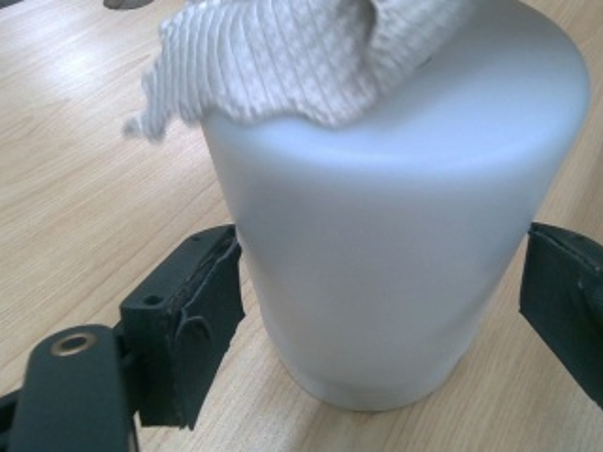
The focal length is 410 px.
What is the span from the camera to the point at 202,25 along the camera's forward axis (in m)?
0.074

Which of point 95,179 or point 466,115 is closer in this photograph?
point 466,115

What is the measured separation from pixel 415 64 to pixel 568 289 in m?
0.049

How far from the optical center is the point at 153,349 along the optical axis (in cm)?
6.9

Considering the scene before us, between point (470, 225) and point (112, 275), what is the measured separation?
179 mm

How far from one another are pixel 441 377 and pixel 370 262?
0.099 meters

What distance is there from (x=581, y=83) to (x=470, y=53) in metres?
0.018

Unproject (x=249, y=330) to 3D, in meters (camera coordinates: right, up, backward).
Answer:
(-0.021, -0.044, -0.173)

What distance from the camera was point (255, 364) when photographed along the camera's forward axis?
16.4cm

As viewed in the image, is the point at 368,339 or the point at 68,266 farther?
the point at 68,266

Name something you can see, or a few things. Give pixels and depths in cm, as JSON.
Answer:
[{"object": "cloth", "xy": [296, 57], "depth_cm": 6.5}, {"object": "white cup", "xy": [391, 234], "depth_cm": 6.1}]

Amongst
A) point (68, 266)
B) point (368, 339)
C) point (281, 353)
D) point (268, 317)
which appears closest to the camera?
point (368, 339)

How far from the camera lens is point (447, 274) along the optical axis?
72 millimetres

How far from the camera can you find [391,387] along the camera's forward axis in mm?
119

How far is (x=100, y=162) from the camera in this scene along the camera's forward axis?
0.249 meters

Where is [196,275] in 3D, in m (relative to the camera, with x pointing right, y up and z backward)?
(-0.020, -0.010, -0.080)

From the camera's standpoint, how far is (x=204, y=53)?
0.071m

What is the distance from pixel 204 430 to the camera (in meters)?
0.150
